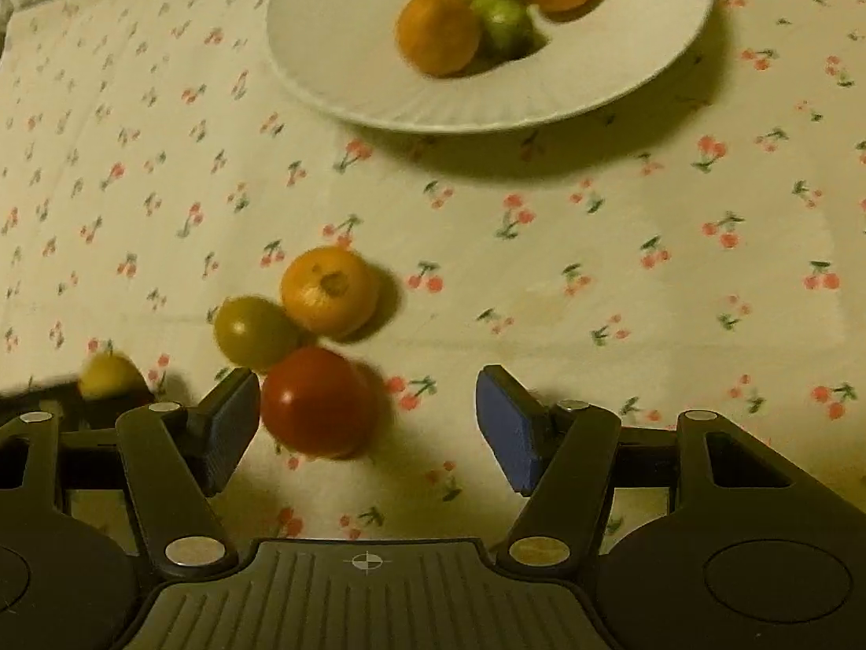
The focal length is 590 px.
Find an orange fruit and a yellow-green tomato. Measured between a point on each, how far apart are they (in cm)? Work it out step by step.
Orange fruit: at (330, 289), depth ≈ 20.8 cm
Yellow-green tomato: at (256, 335), depth ≈ 21.3 cm
Difference in the image plane ≈ 3.3 cm
Depth difference = 21.3 - 20.8 = 0.5 cm
Distance = √(difference in the image plane² + depth difference²) = √(3.3² + 0.5²) = 3.3 cm
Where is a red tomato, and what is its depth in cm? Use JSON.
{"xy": [322, 403], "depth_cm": 18.7}
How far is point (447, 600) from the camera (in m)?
0.05
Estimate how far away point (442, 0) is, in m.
0.23
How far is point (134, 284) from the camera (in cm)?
27.4
